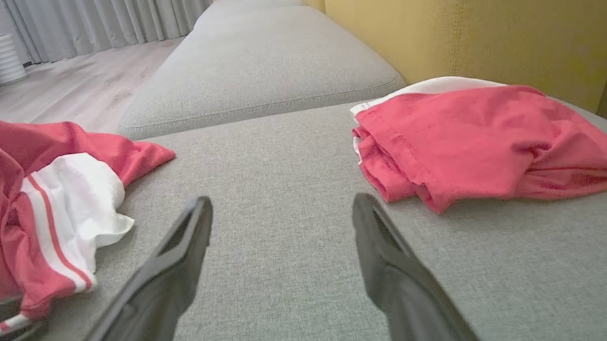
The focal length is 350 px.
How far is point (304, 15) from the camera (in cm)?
117.1
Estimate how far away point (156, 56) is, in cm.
285.2
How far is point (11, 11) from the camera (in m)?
3.259
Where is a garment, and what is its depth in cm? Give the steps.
Pixel: (485, 141)
Edge pixels: (361, 160), (601, 132)
Span in pixels = √((601 - 361)² + (160 - 132)²) = 242 px
True span ≈ 18.2 cm
Distance from the camera = focal length × true span / span in pixels = 350 × 18.2 / 242 = 26.3 cm
